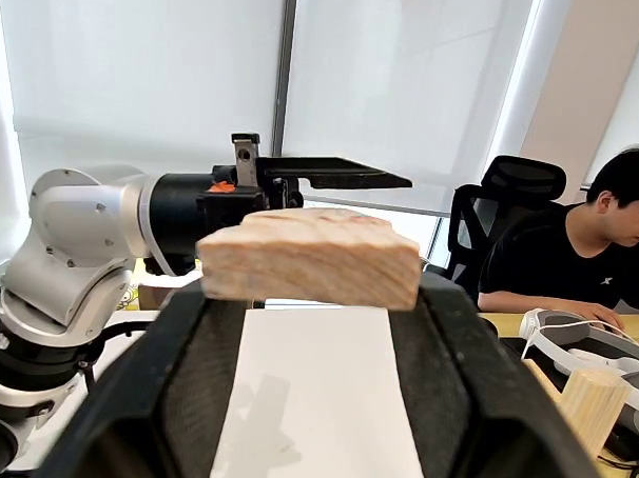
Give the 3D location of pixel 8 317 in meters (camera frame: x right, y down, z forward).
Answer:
(-0.203, 0.051, 0.204)

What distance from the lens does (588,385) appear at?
0.742 feet

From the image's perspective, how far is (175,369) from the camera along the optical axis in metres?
0.06

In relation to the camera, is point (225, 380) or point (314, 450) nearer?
point (225, 380)

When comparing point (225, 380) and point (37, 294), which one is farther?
point (37, 294)

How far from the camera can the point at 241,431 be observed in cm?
38.3

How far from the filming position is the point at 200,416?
0.06 m

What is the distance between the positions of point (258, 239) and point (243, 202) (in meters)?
0.10

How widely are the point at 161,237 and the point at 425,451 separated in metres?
0.17

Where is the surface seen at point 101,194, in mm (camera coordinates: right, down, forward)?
(-127, -26, 187)

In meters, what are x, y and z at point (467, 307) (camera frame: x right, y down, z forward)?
(0.032, 0.015, 0.069)

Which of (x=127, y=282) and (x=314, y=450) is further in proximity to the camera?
(x=314, y=450)

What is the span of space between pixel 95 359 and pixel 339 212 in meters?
0.25

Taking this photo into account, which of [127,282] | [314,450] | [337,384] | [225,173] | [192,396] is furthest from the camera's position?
[337,384]

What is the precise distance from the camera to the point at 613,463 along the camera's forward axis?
1.416ft

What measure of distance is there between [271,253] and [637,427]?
65.1cm

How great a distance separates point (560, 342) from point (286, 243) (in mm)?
728

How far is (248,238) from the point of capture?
0.07 metres

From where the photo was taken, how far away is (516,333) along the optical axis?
29.11 inches

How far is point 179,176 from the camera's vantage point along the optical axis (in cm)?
19.6

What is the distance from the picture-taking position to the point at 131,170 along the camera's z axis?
0.21 m

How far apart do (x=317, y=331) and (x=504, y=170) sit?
1.27 meters

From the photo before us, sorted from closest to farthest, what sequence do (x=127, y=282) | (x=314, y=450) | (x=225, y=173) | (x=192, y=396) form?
1. (x=192, y=396)
2. (x=225, y=173)
3. (x=127, y=282)
4. (x=314, y=450)
